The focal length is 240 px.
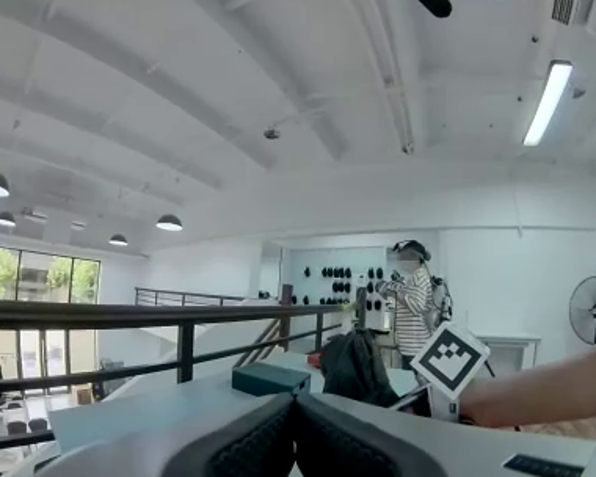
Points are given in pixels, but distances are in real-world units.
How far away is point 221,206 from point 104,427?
500.9cm

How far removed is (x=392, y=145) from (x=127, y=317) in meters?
4.00

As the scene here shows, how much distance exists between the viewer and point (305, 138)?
3.75 metres

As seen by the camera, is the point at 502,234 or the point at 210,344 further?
the point at 502,234

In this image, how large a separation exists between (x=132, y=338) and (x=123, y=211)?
331.9cm

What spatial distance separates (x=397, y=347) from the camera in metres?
1.73

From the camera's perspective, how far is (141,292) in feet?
18.25

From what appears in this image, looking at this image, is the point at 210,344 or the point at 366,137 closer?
the point at 210,344

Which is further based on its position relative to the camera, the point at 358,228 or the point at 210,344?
the point at 358,228

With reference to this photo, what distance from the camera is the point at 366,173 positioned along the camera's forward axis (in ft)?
12.56

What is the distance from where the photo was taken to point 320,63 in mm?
2400

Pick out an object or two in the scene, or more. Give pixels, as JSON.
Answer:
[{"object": "dark railing", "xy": [54, 314]}, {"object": "ceiling strip light", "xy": [552, 104]}]

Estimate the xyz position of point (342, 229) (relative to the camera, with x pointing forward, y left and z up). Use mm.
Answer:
(3760, -708, 145)

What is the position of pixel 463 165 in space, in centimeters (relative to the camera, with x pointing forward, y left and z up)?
(315.8, -244.6, 115.5)

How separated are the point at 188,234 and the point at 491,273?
19.150 feet

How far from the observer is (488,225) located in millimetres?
2799

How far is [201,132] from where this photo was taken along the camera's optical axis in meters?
3.56

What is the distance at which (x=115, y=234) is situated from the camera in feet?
17.24
